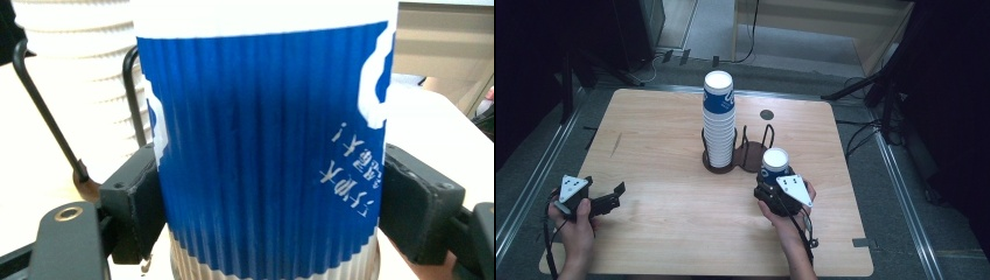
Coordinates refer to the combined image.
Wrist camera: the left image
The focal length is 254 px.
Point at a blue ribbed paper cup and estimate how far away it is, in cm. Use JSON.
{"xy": [262, 145], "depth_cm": 4.9}
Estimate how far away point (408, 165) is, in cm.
7.4
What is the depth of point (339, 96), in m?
0.05
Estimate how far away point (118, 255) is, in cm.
6.9
